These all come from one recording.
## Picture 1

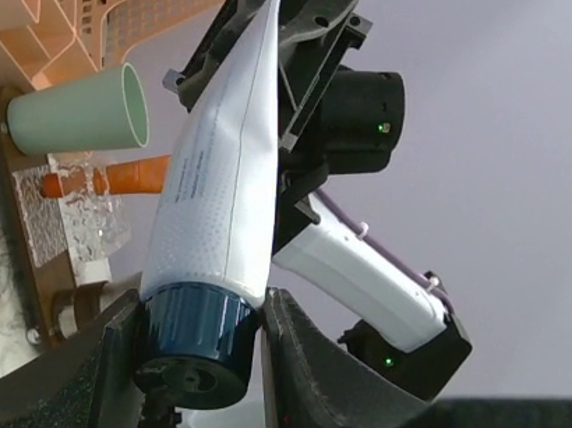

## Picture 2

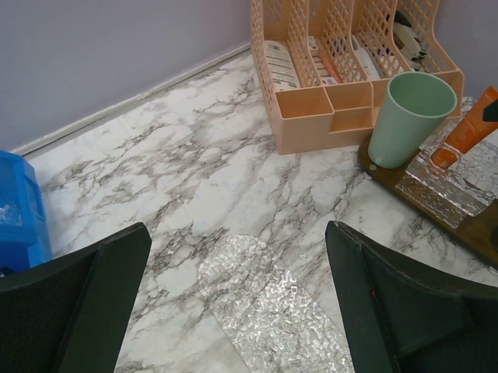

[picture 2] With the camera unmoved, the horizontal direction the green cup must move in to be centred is left.
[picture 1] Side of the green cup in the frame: left.
